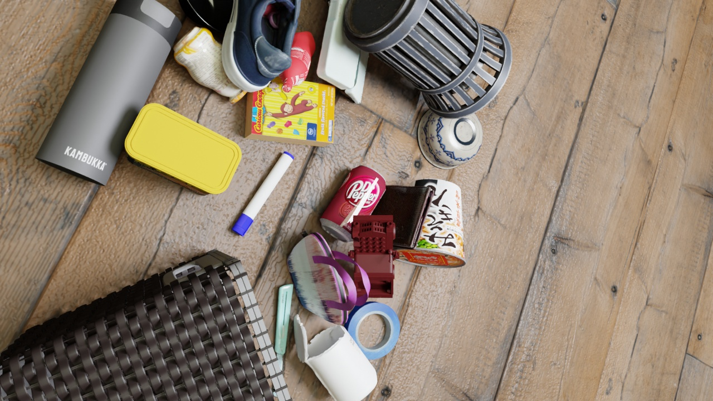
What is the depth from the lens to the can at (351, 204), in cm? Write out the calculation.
Edges: (374, 170), (331, 236)
True size across the view ≈ 12.2 cm
Size in the image = √((374 - 331)² + (236 - 170)²) = 79 px
Focal length ≈ 510 px
Distance from the camera = focal length × true size / size in the image = 510 × 12.2 / 79 = 78.8 cm
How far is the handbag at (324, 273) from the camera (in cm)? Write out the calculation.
Edges: (292, 249), (363, 304)
True size across the view ≈ 12.6 cm
Size in the image = √((363 - 292)² + (304 - 249)²) = 90 px
Distance from the camera = focal length × true size / size in the image = 510 × 12.6 / 90 = 71.4 cm
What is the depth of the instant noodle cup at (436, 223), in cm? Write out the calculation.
Edges: (431, 179), (431, 266)
True size across the view ≈ 14.2 cm
Size in the image = 266 - 179 = 87 px
Distance from the camera = focal length × true size / size in the image = 510 × 14.2 / 87 = 83.2 cm
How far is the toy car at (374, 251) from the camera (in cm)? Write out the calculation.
Edges: (373, 215), (371, 297)
True size across the view ≈ 12.1 cm
Size in the image = √((373 - 371)² + (297 - 215)²) = 82 px
Distance from the camera = focal length × true size / size in the image = 510 × 12.1 / 82 = 75.3 cm
